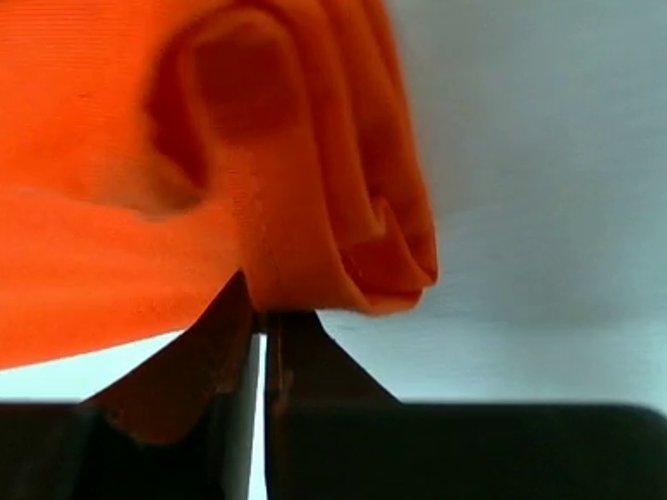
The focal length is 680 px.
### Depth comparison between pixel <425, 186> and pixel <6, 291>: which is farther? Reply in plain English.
It's pixel <6, 291>.

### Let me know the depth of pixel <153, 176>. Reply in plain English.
Looks like 12.1 centimetres.

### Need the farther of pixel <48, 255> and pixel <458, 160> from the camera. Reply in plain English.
The more distant is pixel <48, 255>.

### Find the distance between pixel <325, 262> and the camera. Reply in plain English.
Pixel <325, 262> sits about 12.6 centimetres away.

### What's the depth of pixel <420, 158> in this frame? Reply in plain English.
About 12.1 centimetres from the camera.

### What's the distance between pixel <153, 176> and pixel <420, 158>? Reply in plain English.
About 4.8 centimetres, straight-line.

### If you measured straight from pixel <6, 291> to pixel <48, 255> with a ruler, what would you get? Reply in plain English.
Roughly 2.2 centimetres.

